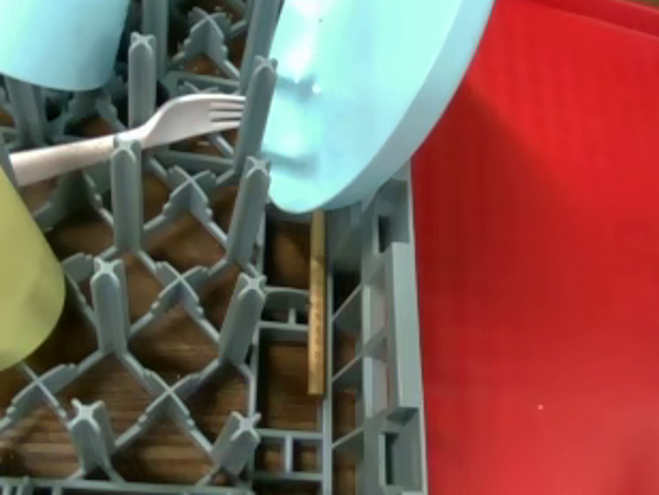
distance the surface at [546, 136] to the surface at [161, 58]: 24.4 cm
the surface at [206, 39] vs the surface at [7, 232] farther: the surface at [206, 39]
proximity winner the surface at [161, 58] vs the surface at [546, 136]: the surface at [161, 58]
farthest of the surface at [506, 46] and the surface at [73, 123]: the surface at [506, 46]
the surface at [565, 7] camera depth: 51.2 cm
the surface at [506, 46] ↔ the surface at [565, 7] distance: 7.1 cm
